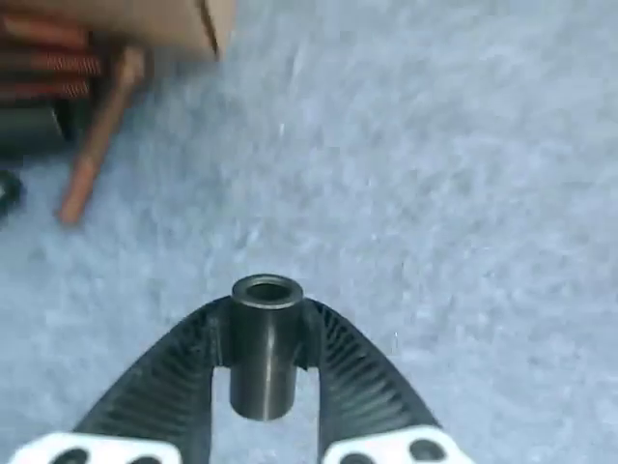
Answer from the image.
(1) Does the black sleeve near <263, 349> appear deeper in the image than the slanted bolt near <95, 140>?
Solution: nope
(2) The surface at <564, 56> is how far from the camera? I need it in inches.
Solution: 7.9 inches
(3) Estimate, in the real 3D scene, the distance from the slanted bolt near <95, 140> to the black sleeve near <263, 349>. I need it in inches.
Solution: 4.5 inches
(4) How far away from the viewer does the surface at <479, 330> sit? I need it in inches.
Solution: 7.9 inches
(5) Is the surface at <235, 92> less than 10 inches out from the lens?
Solution: yep
(6) I want to know how far the surface at <250, 130> is from the camera. I need it in inches.
Solution: 7.4 inches
(7) Give the depth of the surface at <426, 130> relative to the camera. I need it in inches.
Solution: 7.7 inches
